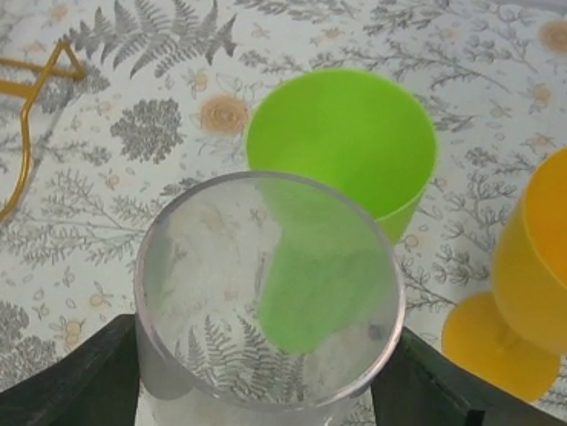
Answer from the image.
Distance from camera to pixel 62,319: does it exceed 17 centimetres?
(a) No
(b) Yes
b
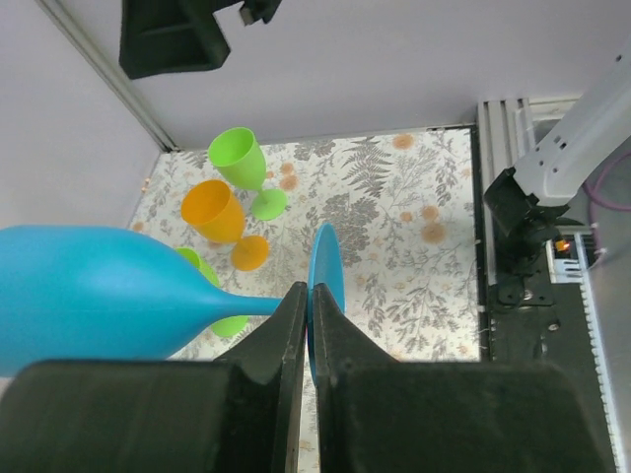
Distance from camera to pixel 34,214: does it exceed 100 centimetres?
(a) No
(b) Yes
a
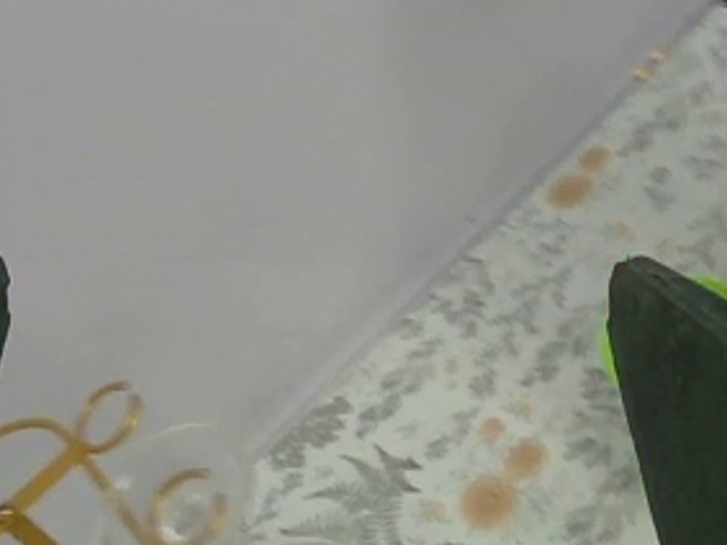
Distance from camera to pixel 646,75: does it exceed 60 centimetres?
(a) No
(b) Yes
b
